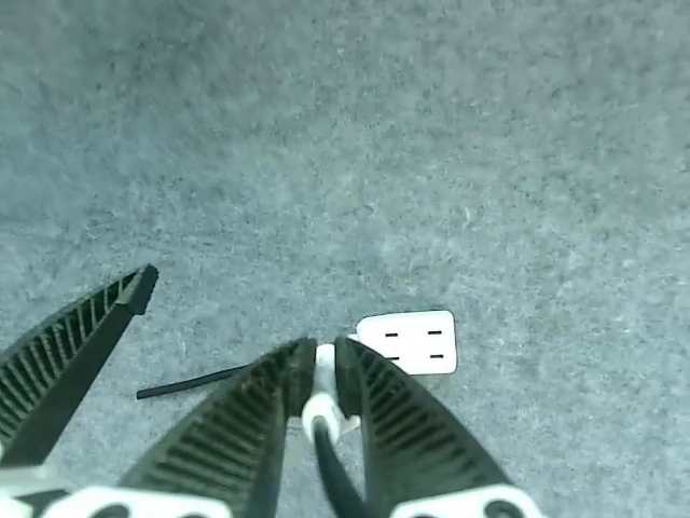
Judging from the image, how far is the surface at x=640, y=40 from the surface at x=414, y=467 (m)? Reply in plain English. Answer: Just about 0.245 metres.
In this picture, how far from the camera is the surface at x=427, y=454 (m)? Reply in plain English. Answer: That's 0.091 metres.
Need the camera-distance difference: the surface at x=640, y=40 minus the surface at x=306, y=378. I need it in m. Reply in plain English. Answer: My estimate is 0.124 metres.
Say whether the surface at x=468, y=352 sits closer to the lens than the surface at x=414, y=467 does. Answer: no
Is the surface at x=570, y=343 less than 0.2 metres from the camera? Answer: no
